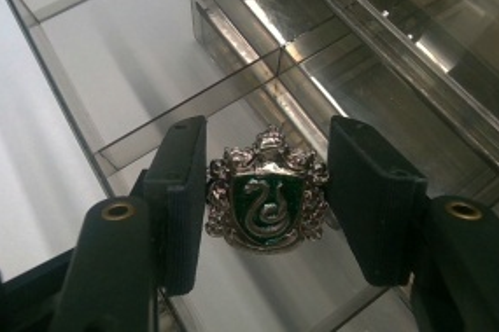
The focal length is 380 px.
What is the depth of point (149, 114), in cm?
20.9
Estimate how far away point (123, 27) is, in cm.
23.6
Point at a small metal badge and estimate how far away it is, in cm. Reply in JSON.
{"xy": [267, 180], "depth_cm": 8.3}
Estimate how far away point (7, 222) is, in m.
0.181
